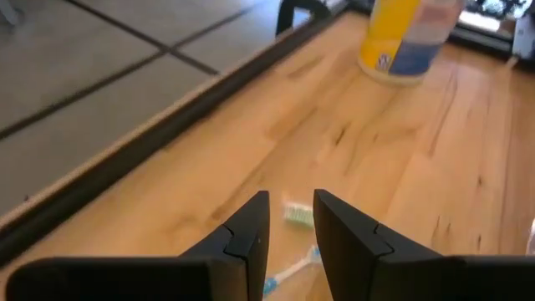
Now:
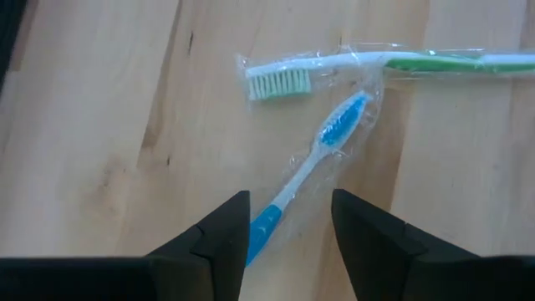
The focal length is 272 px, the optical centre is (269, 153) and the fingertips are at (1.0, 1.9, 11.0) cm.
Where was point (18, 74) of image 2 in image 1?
[167, 154]
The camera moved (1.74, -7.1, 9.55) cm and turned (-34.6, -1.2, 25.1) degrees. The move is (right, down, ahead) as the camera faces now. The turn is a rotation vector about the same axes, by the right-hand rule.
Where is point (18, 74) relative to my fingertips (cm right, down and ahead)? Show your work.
Match in image 1: (167, 154)
Lens distortion: small
Corrected for the turn = (167, 154) rotated by (34.6, 1.2, -25.1) degrees = (131, 28)
Disparity in x = 131 - 18 = 113 px
Pixels from centre = 131 - 269 = -138 px
Depth = (focal length · move right - pixels from centre · move ahead) / disparity = (272 · 1.74 - (-138) · 9.55) / 113 = (473.28 - (-1317.9)) / 113 = 1791.18 / 113 = 15.9 cm
Right of the camera = (x - centre x) · depth / focal length = (18 - 269) · 15.9 / 272 = -14.7 cm
Down from the camera = (y - centre y) · depth / focal length = (74 - 153) · 15.9 / 272 = -4.6 cm
From the fingertips = (right, down, depth) - fingertips = (-14.7, -4.6, 15.9) - (1.0, 1.9, 11.0) = (-15.7, -6.5, 4.9) cm
Would closing now pinch that exact spot? no
